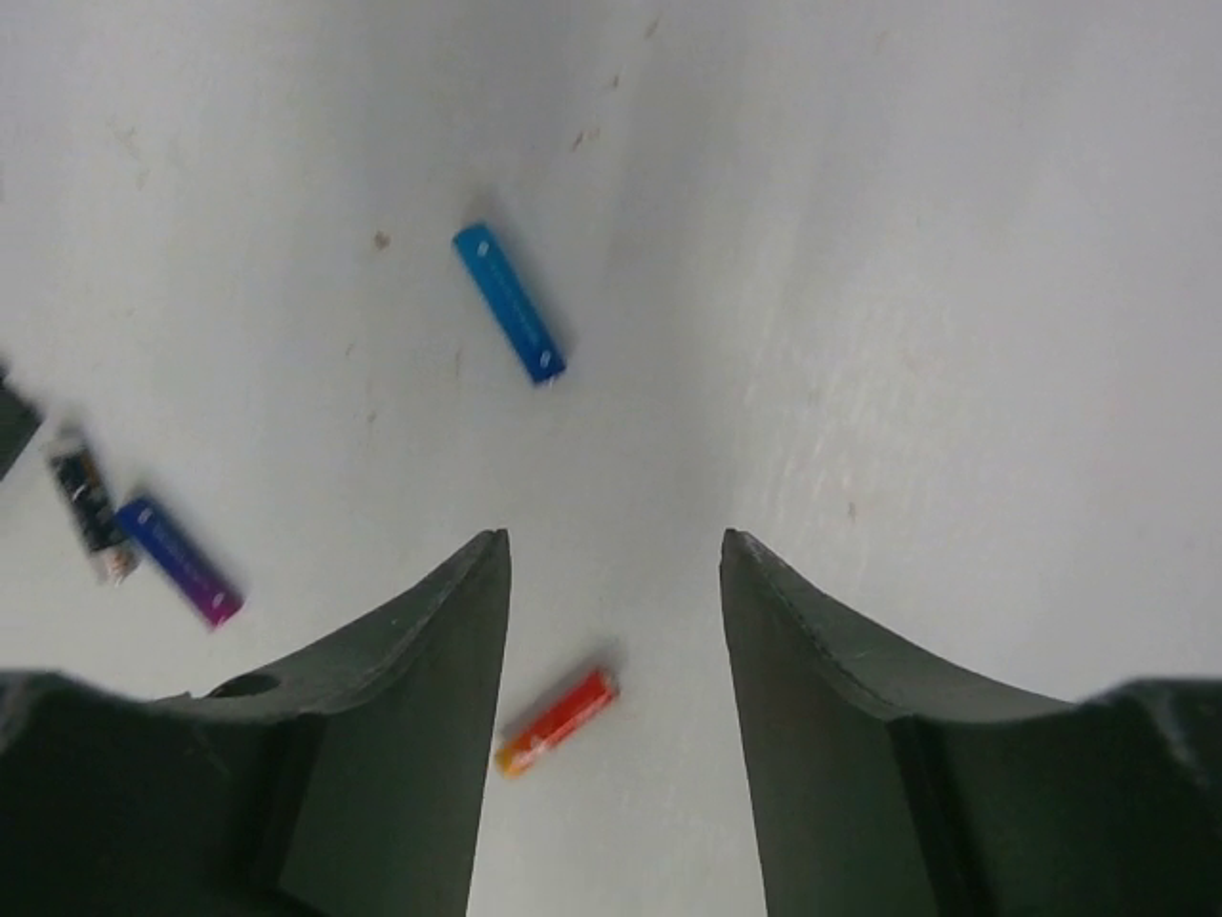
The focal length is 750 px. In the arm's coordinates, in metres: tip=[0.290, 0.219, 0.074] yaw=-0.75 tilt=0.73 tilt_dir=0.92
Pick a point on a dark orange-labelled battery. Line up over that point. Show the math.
Dark orange-labelled battery: pixel (596, 692)
Going straight down, the gripper lands at: (635, 489)
Gap right in the image ≈ -0.011 m
Gap up in the image ≈ -0.058 m
Image right, in the arm's axes = (cos(yaw), sin(yaw)) = (cos(-0.75), sin(-0.75)) = (0.732, -0.682)
Image up, in the arm's axes = (-sin(yaw), cos(yaw)) = (0.682, 0.732)
Move = gap right * image right + gap up * image up = -0.011 * (0.732, -0.682) + (-0.058) * (0.682, 0.732) = (-0.048, -0.035) m
Goal = tip + move = (0.290, 0.219) + (-0.048, -0.035) = (0.242, 0.184) m
Distance to move = sqrt((-0.048)^2 + (-0.035)^2) = 0.059 m
Lined up before moving (within 0.02 m)? 0.059 >= 0.02, so no
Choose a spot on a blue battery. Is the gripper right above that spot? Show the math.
Blue battery: pixel (478, 247)
Going straight down, the gripper lands at: (635, 489)
Gap right in the image ≈ -0.038 m
Gap up in the image ≈ 0.064 m
Image right, in the arm's axes = (cos(yaw), sin(yaw)) = (cos(-0.75), sin(-0.75)) = (0.732, -0.682)
Image up, in the arm's axes = (-sin(yaw), cos(yaw)) = (0.682, 0.732)
Move = gap right * image right + gap up * image up = -0.038 * (0.732, -0.682) + 0.064 * (0.682, 0.732) = (0.016, 0.073) m
Goal = tip + move = (0.290, 0.219) + (0.016, 0.073) = (0.306, 0.292) m
Distance to move = sqrt(0.016^2 + 0.073^2) = 0.075 m
Lined up (within 0.02 m)? 0.075 >= 0.02, so no
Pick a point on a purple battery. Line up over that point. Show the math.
Purple battery: pixel (149, 526)
Going straight down, the gripper lands at: (635, 489)
Gap right in the image ≈ -0.138 m
Gap up in the image ≈ -0.010 m
Image right, in the arm's axes = (cos(yaw), sin(yaw)) = (cos(-0.75), sin(-0.75)) = (0.732, -0.682)
Image up, in the arm's axes = (-sin(yaw), cos(yaw)) = (0.682, 0.732)
Move = gap right * image right + gap up * image up = -0.138 * (0.732, -0.682) + (-0.010) * (0.682, 0.732) = (-0.108, 0.087) m
Goal = tip + move = (0.290, 0.219) + (-0.108, 0.087) = (0.182, 0.306) m
Distance to move = sqrt((-0.108)^2 + 0.087^2) = 0.139 m
Lined up before moving (within 0.02 m)? 0.139 >= 0.02, so no
